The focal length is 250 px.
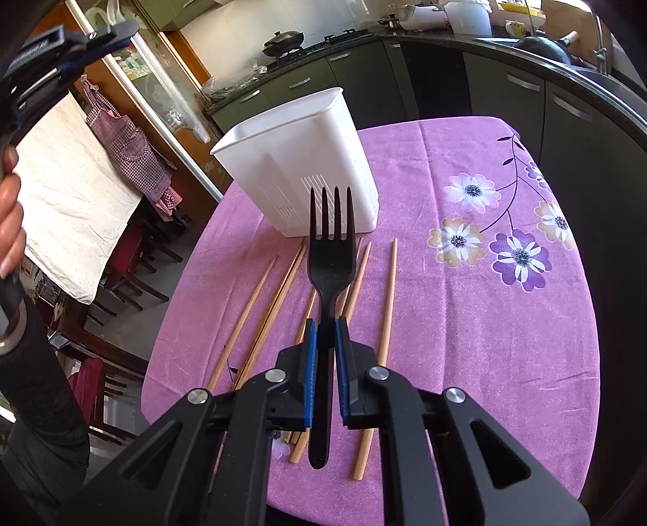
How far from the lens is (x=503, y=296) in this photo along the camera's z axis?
184 mm

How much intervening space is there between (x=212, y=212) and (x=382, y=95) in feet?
4.64

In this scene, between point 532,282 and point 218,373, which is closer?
point 532,282

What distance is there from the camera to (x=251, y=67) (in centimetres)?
132.8

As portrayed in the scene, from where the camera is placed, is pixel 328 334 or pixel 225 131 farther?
pixel 225 131

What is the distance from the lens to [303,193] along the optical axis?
0.25 m

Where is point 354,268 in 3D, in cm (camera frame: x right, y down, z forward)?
(1.7, 0.1, 12.9)

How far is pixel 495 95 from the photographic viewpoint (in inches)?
20.71

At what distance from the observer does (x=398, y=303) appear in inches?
8.99

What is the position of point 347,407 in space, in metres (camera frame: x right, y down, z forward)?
(0.008, 0.043, 0.068)

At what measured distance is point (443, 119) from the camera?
0.37m

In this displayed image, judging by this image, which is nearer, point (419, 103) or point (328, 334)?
point (328, 334)

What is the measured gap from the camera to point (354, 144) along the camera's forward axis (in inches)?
8.26

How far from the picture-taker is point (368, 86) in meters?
1.37

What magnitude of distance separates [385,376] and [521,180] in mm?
324

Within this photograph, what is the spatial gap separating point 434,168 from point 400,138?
4.42 inches

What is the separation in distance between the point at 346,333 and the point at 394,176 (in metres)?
0.29

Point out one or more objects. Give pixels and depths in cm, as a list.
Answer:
- black plastic fork (328, 259): 12.9 cm
- white utensil holder (299, 162): 21.5 cm
- purple floral tablecloth (485, 323): 18.1 cm
